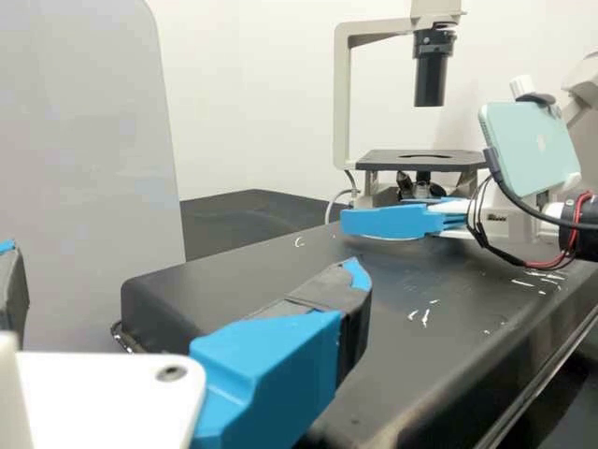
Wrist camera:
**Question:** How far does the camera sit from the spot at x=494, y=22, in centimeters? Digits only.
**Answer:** 78.8

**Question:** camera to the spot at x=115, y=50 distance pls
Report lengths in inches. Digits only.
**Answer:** 13.0

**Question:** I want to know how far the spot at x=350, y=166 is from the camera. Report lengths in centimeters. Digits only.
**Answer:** 62.7

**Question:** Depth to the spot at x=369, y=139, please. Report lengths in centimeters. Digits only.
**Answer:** 99.2

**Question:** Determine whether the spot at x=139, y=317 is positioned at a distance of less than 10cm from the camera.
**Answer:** No

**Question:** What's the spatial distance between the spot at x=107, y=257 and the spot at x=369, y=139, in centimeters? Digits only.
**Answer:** 76.0

